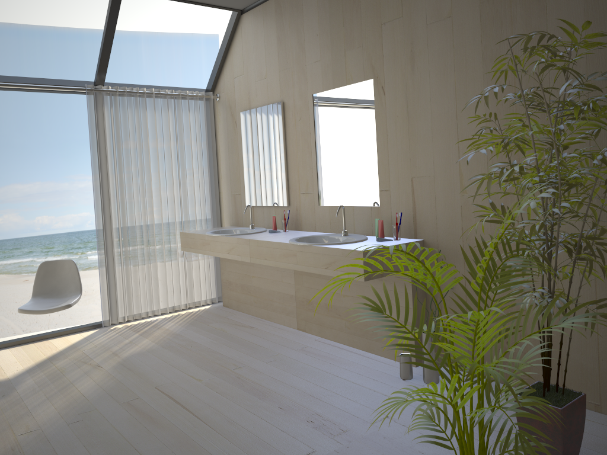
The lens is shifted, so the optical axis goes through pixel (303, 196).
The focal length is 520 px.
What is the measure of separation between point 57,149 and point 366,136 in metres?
12.2

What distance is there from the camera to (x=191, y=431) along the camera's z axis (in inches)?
101

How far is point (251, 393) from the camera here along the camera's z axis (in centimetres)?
297

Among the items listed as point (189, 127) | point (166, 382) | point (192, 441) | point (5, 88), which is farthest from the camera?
point (189, 127)

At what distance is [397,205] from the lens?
344cm

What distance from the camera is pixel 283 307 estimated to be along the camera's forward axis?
4.31 metres

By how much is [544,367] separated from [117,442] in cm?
195

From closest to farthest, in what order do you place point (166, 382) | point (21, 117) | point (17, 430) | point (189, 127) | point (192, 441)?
point (192, 441)
point (17, 430)
point (166, 382)
point (189, 127)
point (21, 117)

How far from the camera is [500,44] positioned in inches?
110

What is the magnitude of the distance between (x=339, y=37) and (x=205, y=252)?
6.80 feet

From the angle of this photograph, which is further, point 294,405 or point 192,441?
point 294,405

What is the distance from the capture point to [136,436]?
8.32 ft

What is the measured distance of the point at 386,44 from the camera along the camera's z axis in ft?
11.2

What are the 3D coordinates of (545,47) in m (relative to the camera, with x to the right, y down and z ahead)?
(0.85, -0.52, 1.85)

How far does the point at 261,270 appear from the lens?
4.54 meters

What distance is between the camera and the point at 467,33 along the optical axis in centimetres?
294

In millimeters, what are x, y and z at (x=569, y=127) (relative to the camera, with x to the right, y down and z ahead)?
(959, -247, 1894)

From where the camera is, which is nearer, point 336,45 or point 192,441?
point 192,441

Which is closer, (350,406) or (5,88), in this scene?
(350,406)

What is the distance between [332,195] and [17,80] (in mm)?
2693

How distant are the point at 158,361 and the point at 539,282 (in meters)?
2.50

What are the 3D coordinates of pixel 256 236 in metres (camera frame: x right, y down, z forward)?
(-0.37, 0.31, 4.09)

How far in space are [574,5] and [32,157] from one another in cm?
1366
